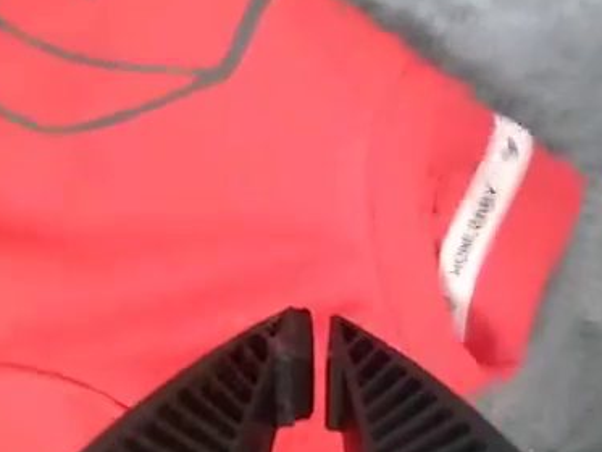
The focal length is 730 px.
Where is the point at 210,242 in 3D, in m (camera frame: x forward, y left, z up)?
(0.190, 0.023, -0.004)

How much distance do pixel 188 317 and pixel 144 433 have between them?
9.5 centimetres

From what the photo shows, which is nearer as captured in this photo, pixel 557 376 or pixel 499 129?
pixel 499 129

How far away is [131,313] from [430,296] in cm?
7.8

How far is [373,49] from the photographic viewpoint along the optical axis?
0.175m

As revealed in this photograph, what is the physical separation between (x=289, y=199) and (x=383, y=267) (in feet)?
0.097

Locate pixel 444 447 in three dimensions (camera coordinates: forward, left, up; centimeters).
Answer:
(9.5, -1.9, -2.9)

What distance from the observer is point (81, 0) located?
18.0 centimetres

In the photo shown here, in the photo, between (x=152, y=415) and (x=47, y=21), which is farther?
(x=47, y=21)

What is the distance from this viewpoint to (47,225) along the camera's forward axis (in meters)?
0.192

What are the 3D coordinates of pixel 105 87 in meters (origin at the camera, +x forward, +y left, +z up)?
(0.184, 0.048, 0.034)

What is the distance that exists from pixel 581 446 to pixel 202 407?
0.520 ft

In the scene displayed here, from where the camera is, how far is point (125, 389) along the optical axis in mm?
204

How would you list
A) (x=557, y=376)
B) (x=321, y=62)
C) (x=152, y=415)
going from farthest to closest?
(x=557, y=376)
(x=321, y=62)
(x=152, y=415)

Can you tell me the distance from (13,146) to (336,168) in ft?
0.265

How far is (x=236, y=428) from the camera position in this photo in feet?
0.337

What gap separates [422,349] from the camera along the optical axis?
18.7 cm

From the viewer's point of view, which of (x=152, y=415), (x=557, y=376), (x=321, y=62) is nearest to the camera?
(x=152, y=415)

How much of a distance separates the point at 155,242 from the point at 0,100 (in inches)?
2.01

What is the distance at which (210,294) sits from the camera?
193 mm

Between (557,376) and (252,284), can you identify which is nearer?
(252,284)

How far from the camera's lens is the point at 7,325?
19.8cm

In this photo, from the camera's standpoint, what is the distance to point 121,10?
17.9cm
